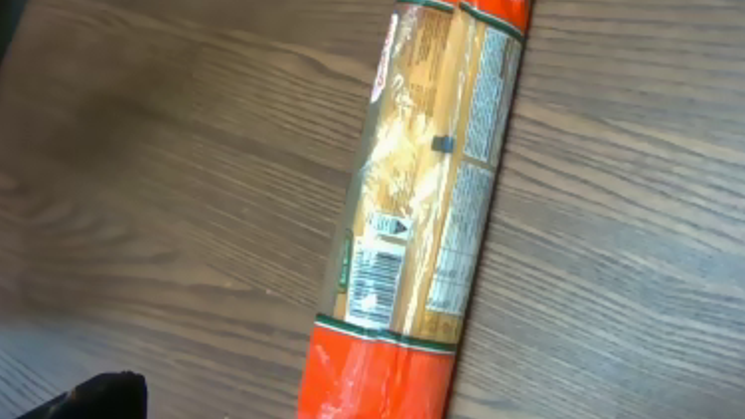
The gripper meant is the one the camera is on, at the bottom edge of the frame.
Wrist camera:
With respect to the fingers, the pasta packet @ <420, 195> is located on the left.
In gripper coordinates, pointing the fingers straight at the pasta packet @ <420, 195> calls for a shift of 1.8 centimeters to the left and 8.0 centimeters down.
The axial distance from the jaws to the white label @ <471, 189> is 24.7 centimeters.
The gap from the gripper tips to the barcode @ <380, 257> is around 23.9 centimeters.
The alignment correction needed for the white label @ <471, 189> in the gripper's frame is 1.0 centimeters to the right and 8.4 centimeters down.
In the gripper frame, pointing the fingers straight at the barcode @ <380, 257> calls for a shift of 3.8 centimeters to the left and 10.5 centimeters down.
